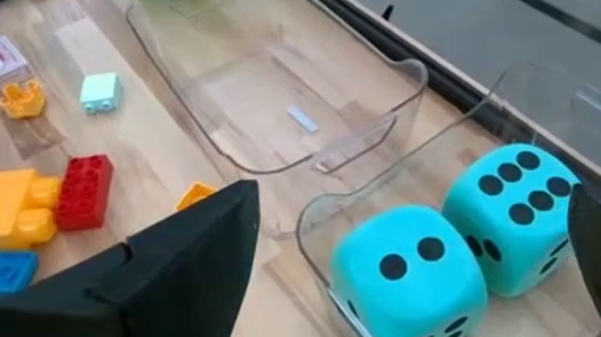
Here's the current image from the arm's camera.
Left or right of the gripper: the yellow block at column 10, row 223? left
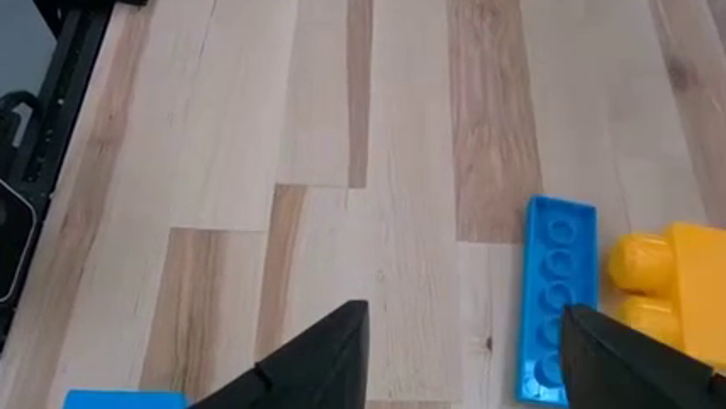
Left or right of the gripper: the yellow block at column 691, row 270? right
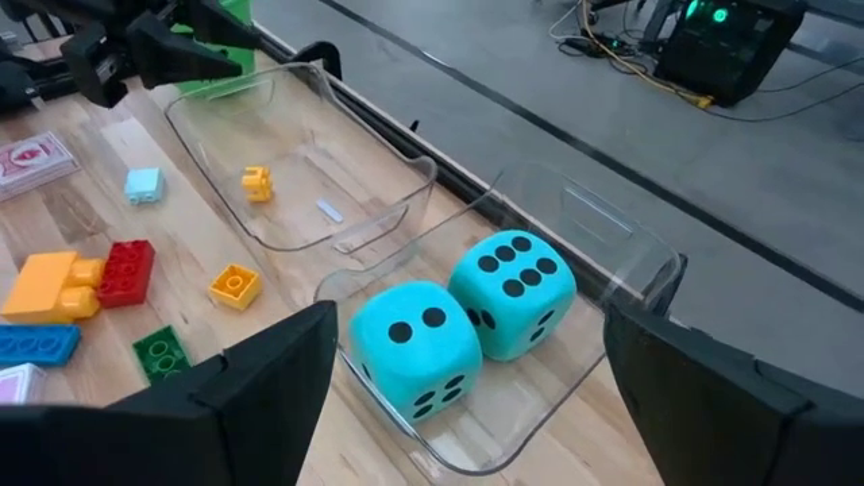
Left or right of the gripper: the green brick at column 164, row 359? left
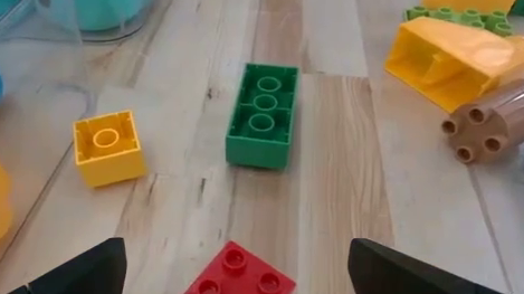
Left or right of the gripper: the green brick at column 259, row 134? right
